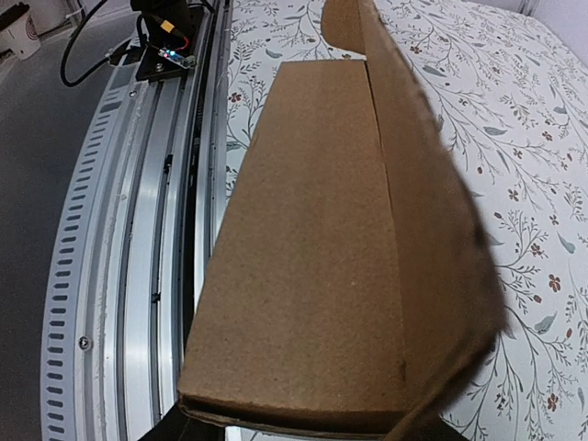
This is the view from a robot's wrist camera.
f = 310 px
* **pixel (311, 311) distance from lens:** 77 mm
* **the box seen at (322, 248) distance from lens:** 88 mm
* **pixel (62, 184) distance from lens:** 263 mm
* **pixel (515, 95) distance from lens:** 327 mm
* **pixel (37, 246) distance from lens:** 230 mm
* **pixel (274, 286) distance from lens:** 81 mm
